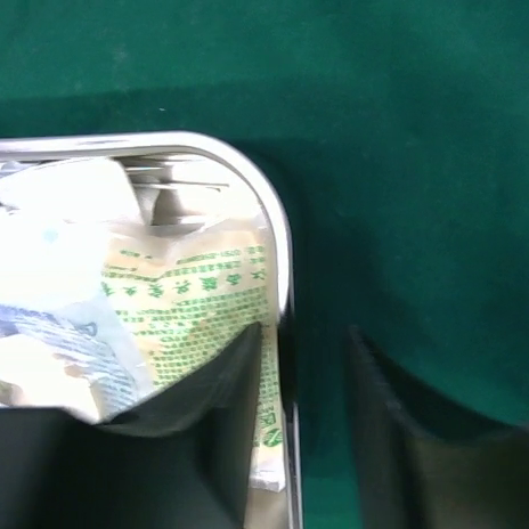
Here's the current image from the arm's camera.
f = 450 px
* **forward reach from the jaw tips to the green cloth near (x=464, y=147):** 0.035 metres.
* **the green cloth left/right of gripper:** Right.
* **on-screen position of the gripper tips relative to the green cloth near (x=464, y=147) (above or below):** Below.
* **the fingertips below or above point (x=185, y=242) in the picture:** Below.
